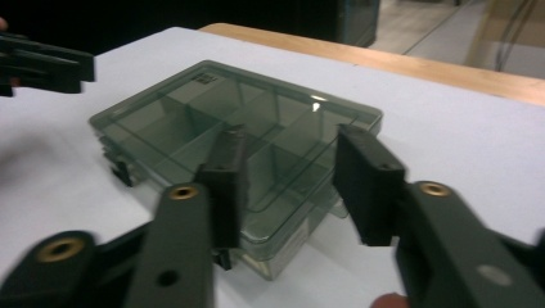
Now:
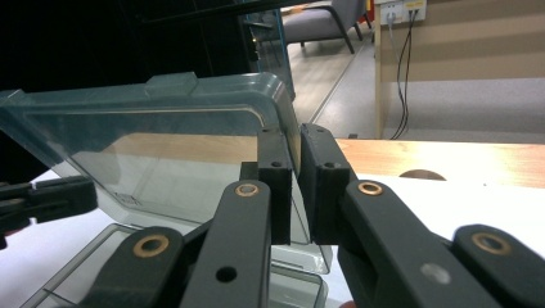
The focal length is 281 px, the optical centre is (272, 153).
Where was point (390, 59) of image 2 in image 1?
[502, 14]
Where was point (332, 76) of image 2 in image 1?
[424, 27]
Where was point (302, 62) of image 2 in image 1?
[394, 5]
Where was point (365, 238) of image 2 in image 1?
on the gripper
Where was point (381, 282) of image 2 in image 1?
on the gripper
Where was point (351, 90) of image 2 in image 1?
[440, 46]
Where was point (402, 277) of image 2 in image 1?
on the gripper
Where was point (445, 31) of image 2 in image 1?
out of view
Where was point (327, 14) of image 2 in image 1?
out of view
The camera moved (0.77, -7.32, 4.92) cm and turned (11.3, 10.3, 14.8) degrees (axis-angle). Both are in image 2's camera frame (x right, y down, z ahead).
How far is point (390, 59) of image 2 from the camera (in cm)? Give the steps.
Match in image 1: (502, 14)
Lens distortion: small
With the camera's turn undone = (502, 14) rotated by (-11.3, -10.3, -14.8) degrees = (387, 50)
Disparity in y = 50 - 59 = -9 px, too small to triangulate
Depth by eye ~ 129.9 cm
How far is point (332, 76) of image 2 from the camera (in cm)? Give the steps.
Match in image 1: (424, 27)
Lens distortion: small
With the camera's turn undone = (424, 27) rotated by (-11.3, -10.3, -14.8) degrees = (331, 71)
Disparity in y = 71 - 76 = -5 px, too small to triangulate
Depth by eye ~ 257.6 cm
